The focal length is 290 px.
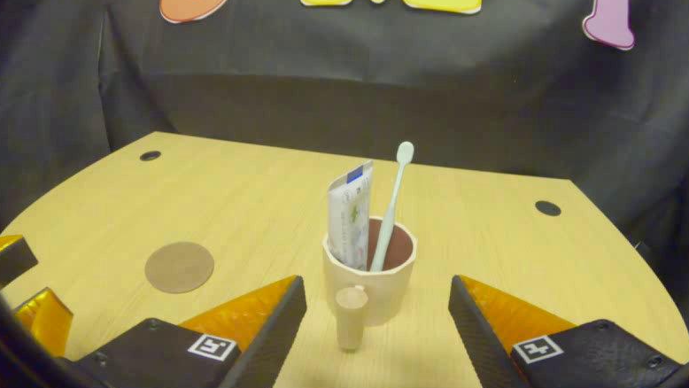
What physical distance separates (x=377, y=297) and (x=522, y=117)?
464mm

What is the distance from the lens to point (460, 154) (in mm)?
523

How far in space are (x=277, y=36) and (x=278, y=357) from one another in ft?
1.898

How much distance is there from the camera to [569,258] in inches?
11.58

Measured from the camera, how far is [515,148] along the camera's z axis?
0.482 m

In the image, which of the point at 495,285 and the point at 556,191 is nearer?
the point at 495,285

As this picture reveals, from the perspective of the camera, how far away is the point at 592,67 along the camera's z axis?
33.0cm

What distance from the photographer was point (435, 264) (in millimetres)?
322

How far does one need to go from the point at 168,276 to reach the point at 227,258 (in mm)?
84

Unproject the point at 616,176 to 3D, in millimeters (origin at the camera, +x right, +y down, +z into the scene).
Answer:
(627, -19, 429)

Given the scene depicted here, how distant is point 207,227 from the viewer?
0.369 m

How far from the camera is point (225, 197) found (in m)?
0.434

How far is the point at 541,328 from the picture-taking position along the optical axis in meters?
0.078

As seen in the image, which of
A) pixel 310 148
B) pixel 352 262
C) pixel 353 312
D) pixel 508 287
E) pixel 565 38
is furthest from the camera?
pixel 310 148

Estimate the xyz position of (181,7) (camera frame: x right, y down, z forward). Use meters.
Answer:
(-0.432, -0.493, 0.464)

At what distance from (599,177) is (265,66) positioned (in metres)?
0.791

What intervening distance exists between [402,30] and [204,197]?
1.561ft

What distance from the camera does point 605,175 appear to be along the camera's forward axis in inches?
17.37

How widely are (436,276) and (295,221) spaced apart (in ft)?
0.666

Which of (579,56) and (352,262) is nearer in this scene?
(352,262)

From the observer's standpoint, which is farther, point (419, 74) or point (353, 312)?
point (419, 74)

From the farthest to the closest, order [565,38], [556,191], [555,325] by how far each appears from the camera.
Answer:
[556,191], [565,38], [555,325]

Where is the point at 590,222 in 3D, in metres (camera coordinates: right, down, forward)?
(0.417, 0.075, 0.351)
